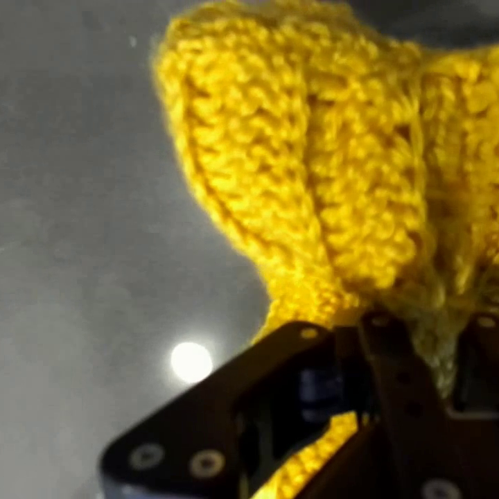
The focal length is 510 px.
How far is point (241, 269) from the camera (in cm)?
20.2
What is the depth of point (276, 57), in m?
0.125
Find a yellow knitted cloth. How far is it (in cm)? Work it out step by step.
Position in the image: (356, 152)
Edges: (450, 50), (450, 395)
Size in the image = 395 - 50 = 345 px
Physical size ~ 9.1 cm
Distance = focal length * physical size / size in the image = 510 * 9.1 / 345 = 13.5 cm
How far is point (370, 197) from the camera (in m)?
0.129
